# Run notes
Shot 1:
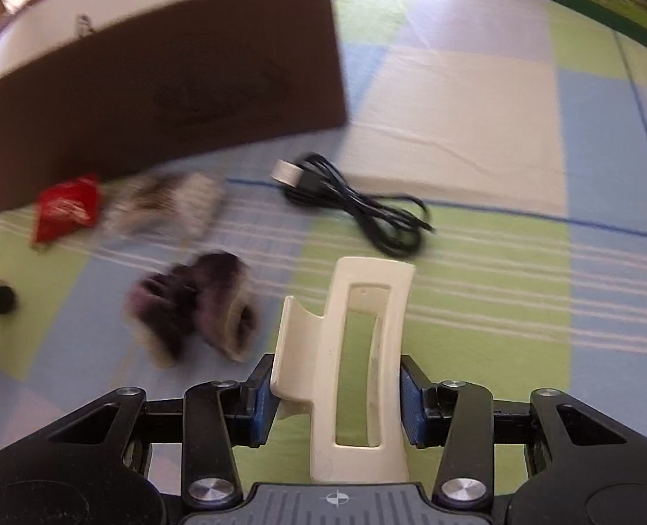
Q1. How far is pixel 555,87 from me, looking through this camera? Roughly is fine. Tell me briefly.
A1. Somewhere near 0.29 m.

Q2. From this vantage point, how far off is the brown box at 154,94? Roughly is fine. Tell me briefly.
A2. 0.25 m from the camera.

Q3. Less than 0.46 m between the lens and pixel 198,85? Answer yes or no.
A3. yes

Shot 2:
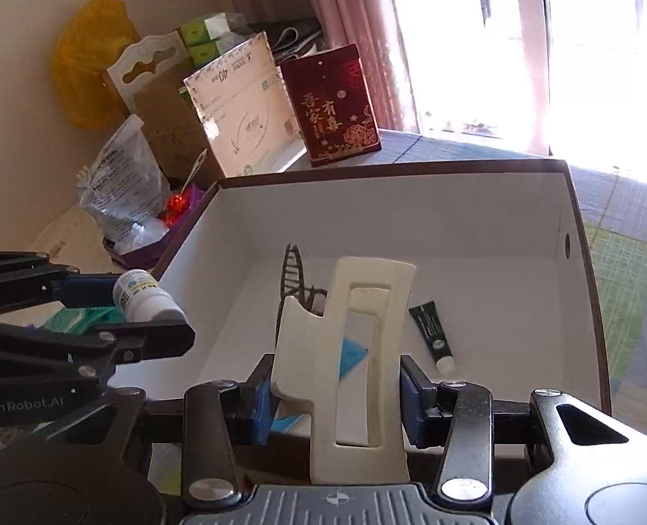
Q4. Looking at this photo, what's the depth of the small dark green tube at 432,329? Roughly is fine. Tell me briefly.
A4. 0.37 m.

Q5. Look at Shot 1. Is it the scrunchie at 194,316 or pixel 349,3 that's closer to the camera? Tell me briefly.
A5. The scrunchie at 194,316, I think.

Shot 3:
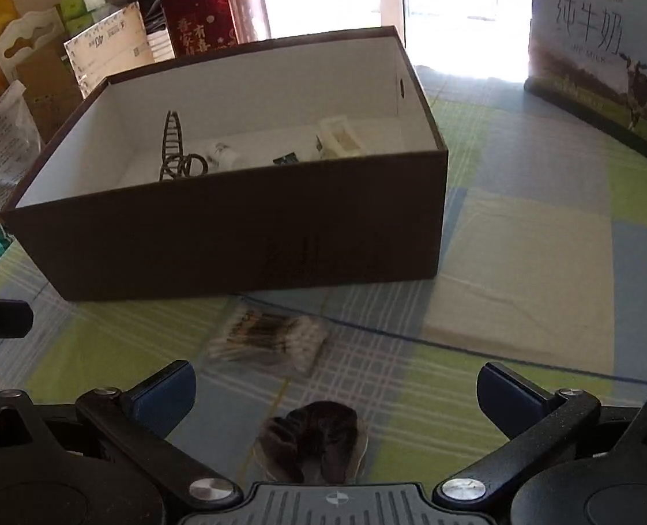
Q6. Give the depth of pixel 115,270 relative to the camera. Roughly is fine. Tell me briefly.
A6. 0.33 m, roughly.

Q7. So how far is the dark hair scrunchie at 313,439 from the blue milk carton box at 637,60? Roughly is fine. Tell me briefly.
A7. Estimated: 0.49 m.

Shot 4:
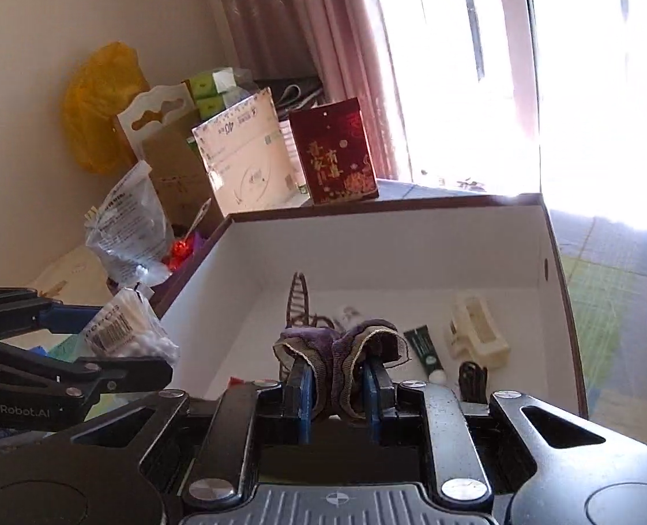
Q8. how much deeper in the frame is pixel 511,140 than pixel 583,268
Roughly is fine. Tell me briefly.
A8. Depth difference is 1.10 m.

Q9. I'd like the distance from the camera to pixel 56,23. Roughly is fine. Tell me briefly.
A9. It's 1.27 m away.

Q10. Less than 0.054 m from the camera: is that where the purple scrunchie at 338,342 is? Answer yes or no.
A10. no

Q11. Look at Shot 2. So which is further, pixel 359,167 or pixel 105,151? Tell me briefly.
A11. The more distant is pixel 105,151.

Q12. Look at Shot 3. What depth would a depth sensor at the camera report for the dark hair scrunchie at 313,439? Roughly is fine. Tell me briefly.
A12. Around 0.23 m.

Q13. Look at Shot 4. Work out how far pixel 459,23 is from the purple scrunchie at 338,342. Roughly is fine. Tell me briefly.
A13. Close to 1.89 m.

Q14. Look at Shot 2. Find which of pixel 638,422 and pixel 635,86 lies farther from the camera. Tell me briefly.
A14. That's pixel 635,86.

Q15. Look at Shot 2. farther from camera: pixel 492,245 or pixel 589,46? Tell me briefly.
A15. Looks like pixel 589,46.

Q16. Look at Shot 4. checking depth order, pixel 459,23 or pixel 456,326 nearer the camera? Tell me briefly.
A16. That's pixel 456,326.

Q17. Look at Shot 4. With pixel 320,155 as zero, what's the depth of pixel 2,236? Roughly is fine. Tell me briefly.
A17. Something like 0.69 m.

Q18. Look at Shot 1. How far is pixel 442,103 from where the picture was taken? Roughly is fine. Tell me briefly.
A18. Close to 0.29 m.

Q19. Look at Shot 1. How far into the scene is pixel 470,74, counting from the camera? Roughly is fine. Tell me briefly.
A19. Estimated at 0.31 m.

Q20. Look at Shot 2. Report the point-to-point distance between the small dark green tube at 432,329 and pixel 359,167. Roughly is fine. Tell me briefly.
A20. roughly 0.16 m

